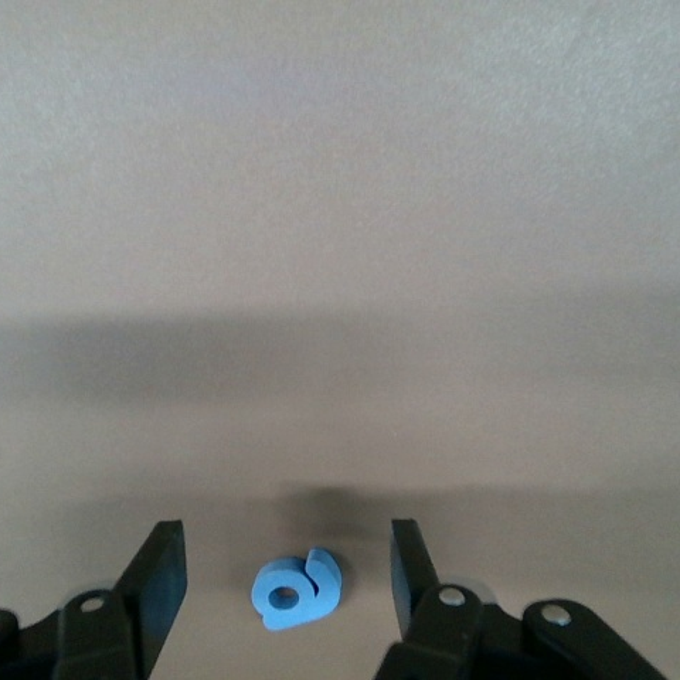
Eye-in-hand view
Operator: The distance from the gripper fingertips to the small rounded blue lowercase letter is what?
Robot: 4.5 cm
